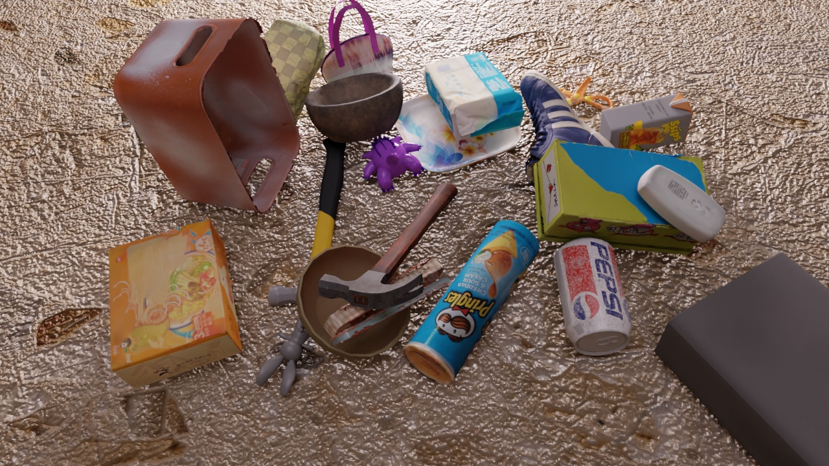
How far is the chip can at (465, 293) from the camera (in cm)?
76.6
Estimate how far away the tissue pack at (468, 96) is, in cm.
97.8
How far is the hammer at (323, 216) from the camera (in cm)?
90.9
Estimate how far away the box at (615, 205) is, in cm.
80.0
